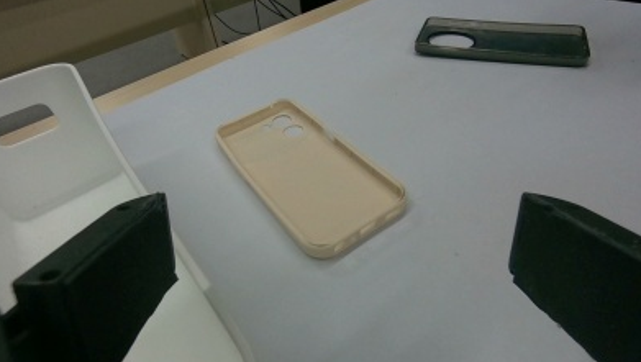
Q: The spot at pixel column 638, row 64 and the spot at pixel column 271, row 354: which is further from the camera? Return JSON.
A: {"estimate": "spot at pixel column 638, row 64"}
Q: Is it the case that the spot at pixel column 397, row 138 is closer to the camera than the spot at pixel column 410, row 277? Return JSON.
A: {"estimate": false}
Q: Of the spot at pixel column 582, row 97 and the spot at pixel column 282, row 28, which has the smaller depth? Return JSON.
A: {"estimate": "spot at pixel column 582, row 97"}
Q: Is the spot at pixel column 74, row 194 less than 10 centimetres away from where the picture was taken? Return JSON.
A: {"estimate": false}
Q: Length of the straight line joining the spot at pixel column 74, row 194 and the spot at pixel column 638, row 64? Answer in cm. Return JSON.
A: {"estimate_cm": 51.8}
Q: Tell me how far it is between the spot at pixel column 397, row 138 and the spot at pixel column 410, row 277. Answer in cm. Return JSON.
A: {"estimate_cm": 13.0}
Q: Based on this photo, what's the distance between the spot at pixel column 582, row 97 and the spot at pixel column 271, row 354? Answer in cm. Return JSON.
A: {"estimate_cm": 33.3}
